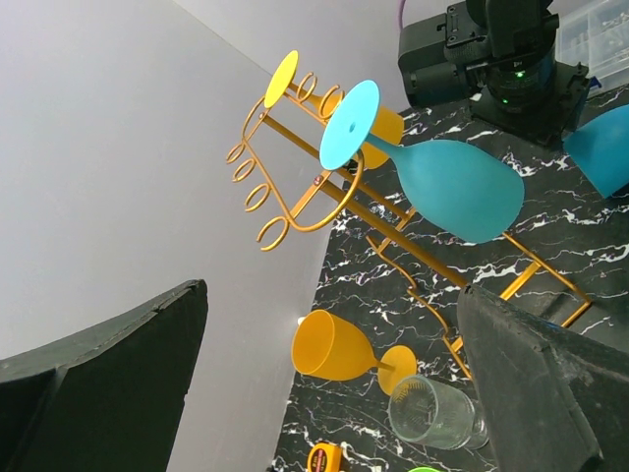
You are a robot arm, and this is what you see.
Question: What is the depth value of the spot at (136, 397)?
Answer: roughly 10.0 cm

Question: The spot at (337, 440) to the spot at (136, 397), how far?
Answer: roughly 63.3 cm

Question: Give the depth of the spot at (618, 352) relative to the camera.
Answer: roughly 8.4 cm

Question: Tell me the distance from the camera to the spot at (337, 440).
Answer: roughly 66.1 cm

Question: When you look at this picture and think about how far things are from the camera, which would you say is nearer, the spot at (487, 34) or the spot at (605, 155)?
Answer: the spot at (487, 34)

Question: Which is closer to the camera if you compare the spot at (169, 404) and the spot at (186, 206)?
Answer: the spot at (169, 404)

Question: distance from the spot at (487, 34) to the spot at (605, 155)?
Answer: roughly 24.3 cm

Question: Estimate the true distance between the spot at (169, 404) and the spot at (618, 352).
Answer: roughly 11.2 cm

